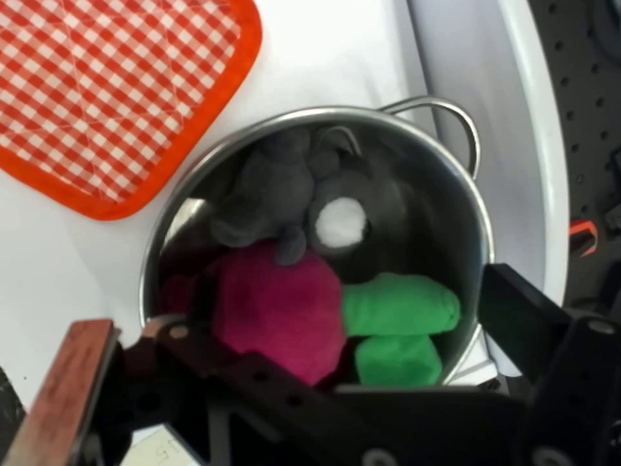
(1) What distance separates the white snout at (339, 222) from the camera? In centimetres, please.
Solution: 17.9 cm.
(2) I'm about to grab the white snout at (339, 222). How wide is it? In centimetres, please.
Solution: 2.0 cm.
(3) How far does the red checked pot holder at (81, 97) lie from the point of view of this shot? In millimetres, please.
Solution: 182 mm.
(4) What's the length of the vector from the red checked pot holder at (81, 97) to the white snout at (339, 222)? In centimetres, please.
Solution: 11.0 cm.
